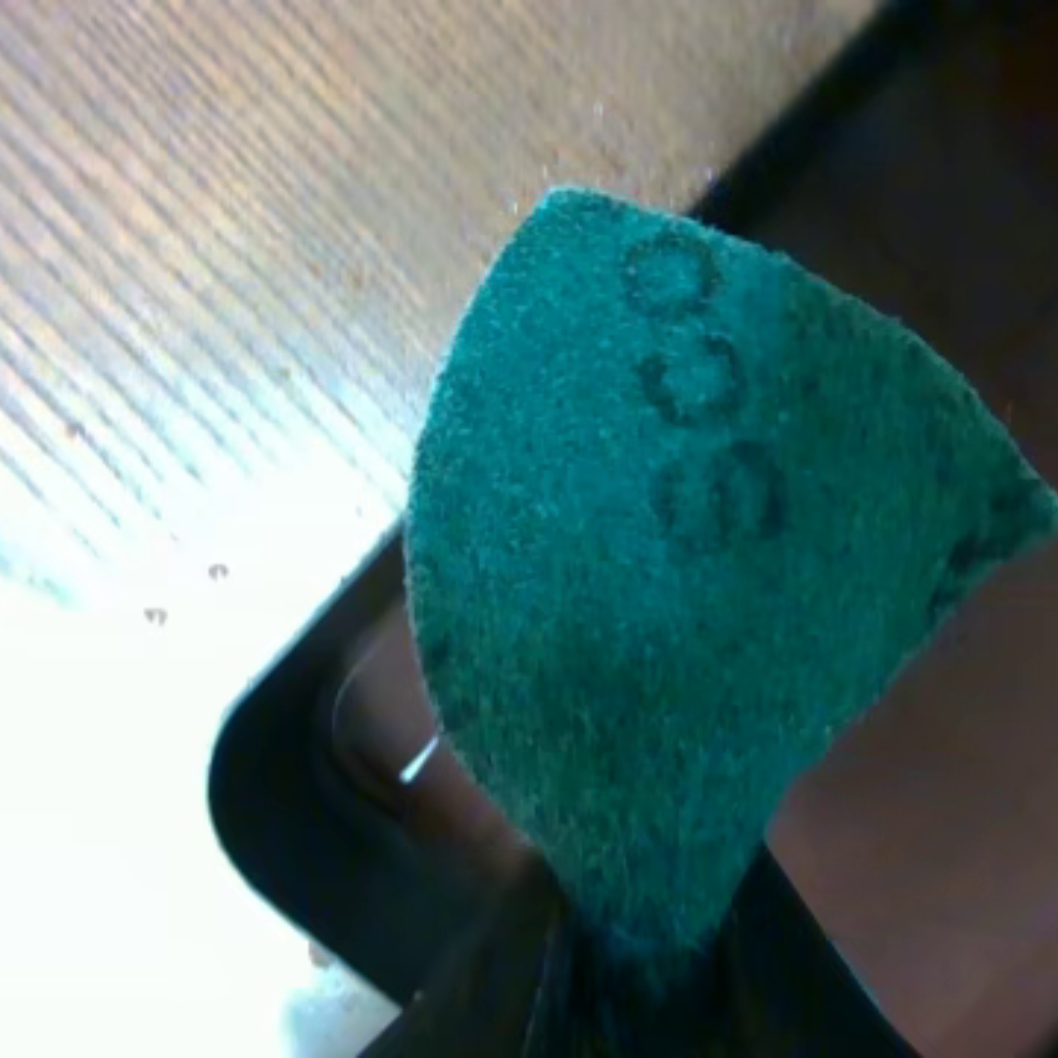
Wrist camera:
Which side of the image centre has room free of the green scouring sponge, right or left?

left

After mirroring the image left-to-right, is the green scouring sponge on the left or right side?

left

